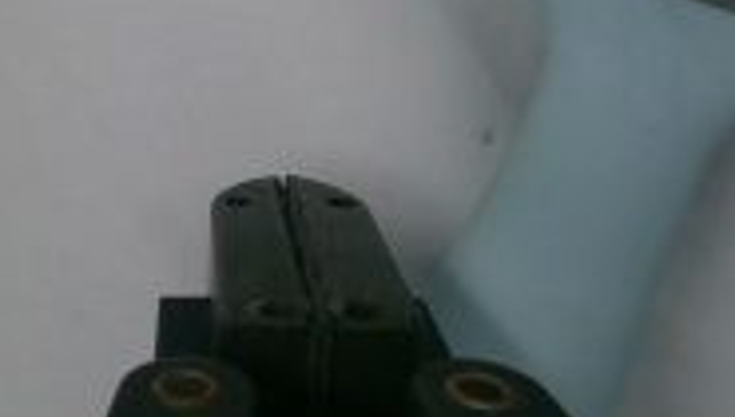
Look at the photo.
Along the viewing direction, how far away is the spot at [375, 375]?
Its depth is about 7.5 cm.
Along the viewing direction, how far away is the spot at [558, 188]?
Its depth is about 8.9 cm.
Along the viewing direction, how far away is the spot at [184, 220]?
Its depth is about 12.1 cm.
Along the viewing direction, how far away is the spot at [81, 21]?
Its depth is about 12.7 cm.
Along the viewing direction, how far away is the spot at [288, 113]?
Its depth is about 12.3 cm.
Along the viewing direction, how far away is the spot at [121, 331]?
Its depth is about 11.8 cm.
